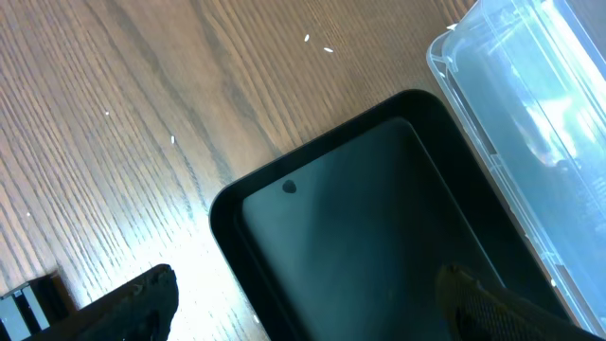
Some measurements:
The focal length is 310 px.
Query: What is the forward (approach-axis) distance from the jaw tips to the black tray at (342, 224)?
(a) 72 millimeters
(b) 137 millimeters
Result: b
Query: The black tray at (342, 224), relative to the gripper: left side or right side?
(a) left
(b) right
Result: b
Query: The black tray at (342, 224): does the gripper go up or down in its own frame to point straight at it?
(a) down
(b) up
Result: a
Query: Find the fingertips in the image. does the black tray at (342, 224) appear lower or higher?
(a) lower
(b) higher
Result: b
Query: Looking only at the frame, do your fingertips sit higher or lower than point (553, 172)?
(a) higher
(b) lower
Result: b
